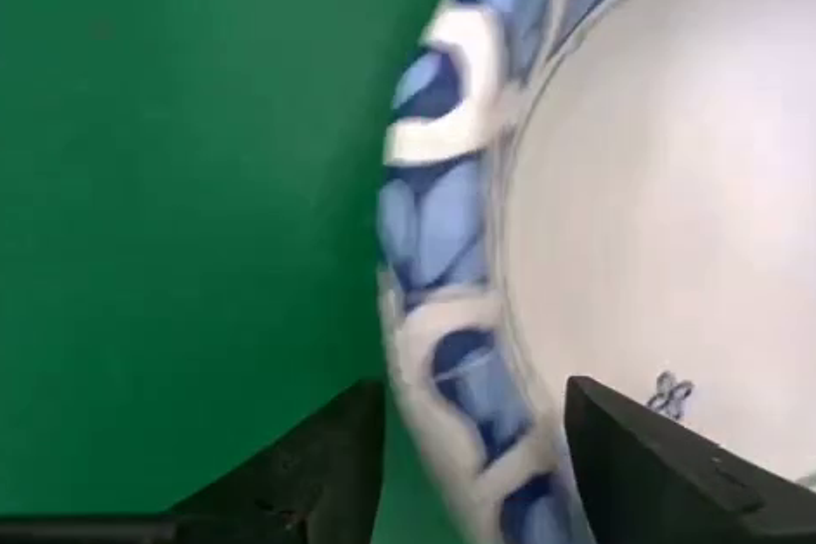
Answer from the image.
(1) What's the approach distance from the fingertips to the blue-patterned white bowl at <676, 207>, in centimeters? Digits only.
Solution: 3.0
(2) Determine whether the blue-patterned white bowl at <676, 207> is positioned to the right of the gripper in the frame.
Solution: Yes
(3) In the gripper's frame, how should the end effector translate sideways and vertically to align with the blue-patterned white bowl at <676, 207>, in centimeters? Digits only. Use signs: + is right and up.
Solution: 4.7, 3.2
